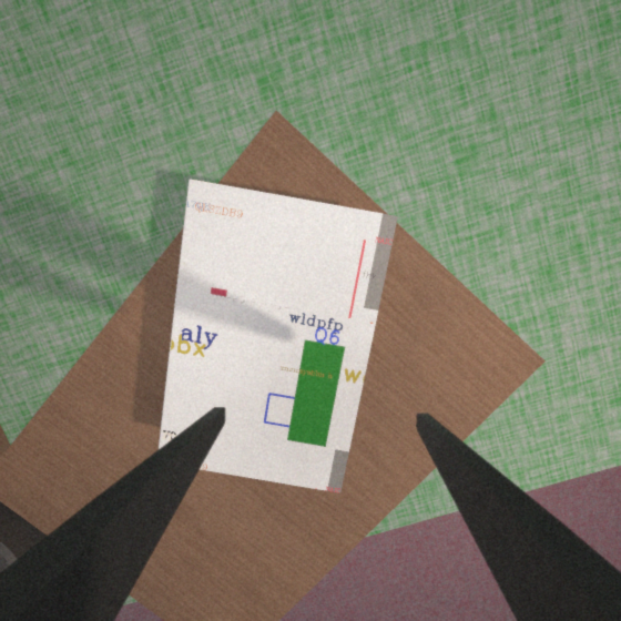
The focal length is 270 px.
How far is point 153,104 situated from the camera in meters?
0.187

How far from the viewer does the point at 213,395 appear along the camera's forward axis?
174 millimetres

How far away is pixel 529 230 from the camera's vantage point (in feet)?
0.637

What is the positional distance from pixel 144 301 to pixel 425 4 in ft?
0.901

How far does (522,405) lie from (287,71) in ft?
0.961

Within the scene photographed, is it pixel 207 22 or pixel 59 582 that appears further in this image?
pixel 207 22

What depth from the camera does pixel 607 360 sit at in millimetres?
205

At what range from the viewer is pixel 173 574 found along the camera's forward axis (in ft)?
0.758

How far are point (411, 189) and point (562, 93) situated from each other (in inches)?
4.50

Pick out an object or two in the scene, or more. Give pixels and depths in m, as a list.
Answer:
- book [274, 329]: 0.168 m

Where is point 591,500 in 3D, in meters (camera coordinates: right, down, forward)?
(1.018, 0.689, 0.996)

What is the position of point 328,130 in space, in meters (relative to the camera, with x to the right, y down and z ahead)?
(0.012, -0.123, 0.188)

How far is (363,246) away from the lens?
161 millimetres

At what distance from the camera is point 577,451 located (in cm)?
21.4

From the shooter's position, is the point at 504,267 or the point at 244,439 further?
the point at 504,267

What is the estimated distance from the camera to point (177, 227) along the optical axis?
7.75 inches

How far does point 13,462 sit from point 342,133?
35.6 centimetres

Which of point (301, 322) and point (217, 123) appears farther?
point (217, 123)
